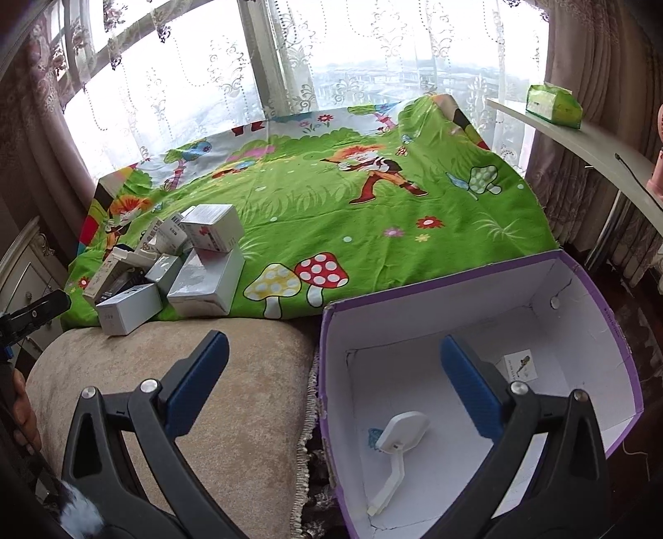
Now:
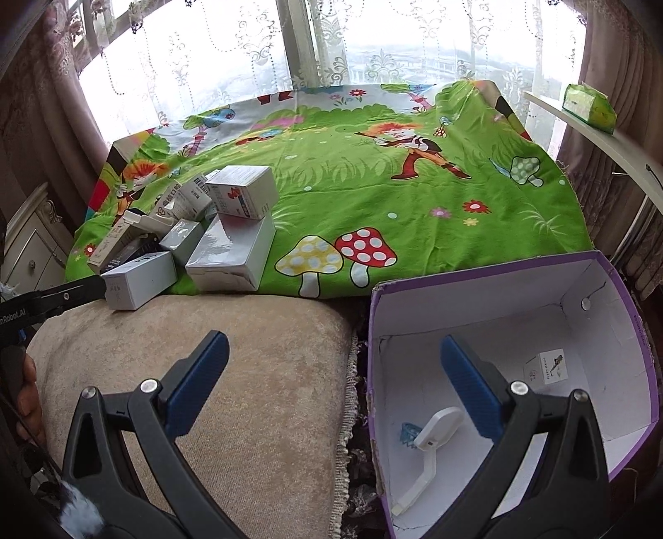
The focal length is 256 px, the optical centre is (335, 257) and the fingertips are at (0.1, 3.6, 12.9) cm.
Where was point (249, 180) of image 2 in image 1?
[215, 219]
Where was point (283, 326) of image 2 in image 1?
[246, 343]
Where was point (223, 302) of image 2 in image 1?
[199, 325]
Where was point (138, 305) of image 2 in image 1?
[129, 331]
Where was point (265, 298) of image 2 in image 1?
[234, 320]
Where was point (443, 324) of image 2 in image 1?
[406, 336]
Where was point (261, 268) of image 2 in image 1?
[231, 295]
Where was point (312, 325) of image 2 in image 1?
[272, 342]
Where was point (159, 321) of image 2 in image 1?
[146, 343]
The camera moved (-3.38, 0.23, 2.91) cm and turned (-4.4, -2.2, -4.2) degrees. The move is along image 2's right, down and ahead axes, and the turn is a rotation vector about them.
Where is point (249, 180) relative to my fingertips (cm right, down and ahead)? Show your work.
In image 1: (215, 219)
Lens distortion: too large to triangulate
Depth ≈ 21.9 cm
Right of the camera ≈ -8.0 cm
Down from the camera ≈ -7.1 cm
From the fingertips = (right, down, depth) − fingertips = (-8.0, -7.1, 21.9) − (0.1, 3.6, 12.9) = (-8.1, -10.7, 9.0) cm
Would closing now pinch that exact spot? no
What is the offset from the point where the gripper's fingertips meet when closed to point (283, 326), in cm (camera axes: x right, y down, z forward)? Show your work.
In image 1: (246, 343)
Lens distortion: too large to triangulate
Depth ≈ 17.1 cm
Right of the camera ≈ -3.7 cm
Down from the camera ≈ 4.8 cm
From the fingertips = (right, down, depth) − fingertips = (-3.7, 4.8, 17.1) − (0.1, 3.6, 12.9) = (-3.8, 1.2, 4.2) cm
Would closing now pinch that exact spot? no
